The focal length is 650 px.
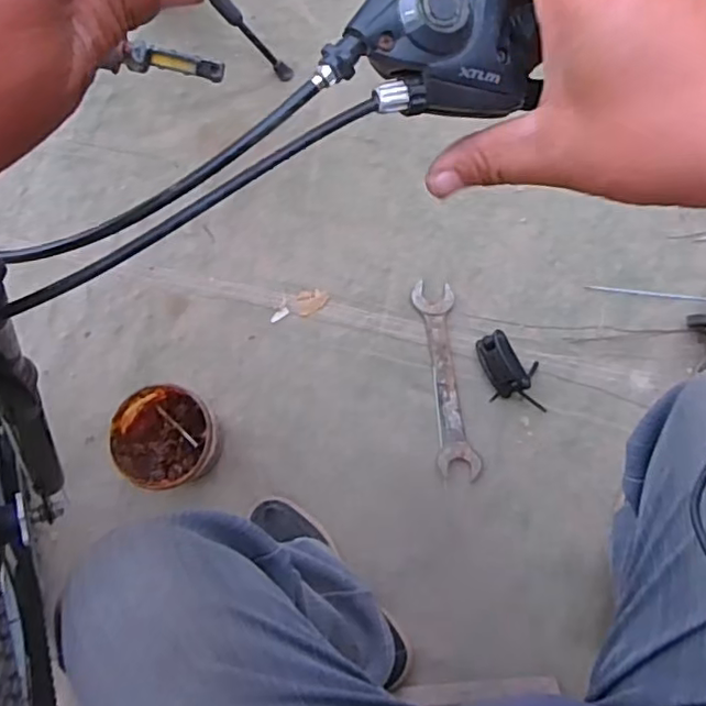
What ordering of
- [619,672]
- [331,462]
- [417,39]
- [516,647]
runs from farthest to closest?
[331,462]
[516,647]
[619,672]
[417,39]

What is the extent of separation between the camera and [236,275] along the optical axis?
95.3 centimetres

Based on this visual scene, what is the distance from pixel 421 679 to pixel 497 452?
28.8 cm

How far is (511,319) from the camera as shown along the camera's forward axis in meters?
0.95

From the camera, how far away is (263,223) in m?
0.98

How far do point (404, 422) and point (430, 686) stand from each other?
0.31 meters

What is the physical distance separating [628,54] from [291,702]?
0.43m

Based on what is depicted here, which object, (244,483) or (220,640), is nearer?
(220,640)

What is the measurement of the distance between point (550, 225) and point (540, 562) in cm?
45.8

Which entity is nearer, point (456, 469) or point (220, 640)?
point (220, 640)

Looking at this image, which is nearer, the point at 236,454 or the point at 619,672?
the point at 619,672

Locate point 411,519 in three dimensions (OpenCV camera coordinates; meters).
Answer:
(0.076, 0.211, 0.879)

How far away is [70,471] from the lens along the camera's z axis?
905mm

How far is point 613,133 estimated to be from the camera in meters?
0.21

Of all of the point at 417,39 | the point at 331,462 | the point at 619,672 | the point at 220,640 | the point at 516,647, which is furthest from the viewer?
the point at 331,462

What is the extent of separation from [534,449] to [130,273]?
64.4cm

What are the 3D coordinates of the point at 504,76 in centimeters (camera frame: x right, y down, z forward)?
(5.7, -10.5, 23.5)

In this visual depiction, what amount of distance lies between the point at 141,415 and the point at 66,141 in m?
0.48

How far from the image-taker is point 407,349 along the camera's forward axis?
36.33 inches

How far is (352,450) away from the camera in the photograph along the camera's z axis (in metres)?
0.90

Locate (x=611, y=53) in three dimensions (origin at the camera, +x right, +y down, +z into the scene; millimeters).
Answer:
(82, -96, 198)

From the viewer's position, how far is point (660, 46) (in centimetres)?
19.2

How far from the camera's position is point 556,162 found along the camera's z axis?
22.6 centimetres
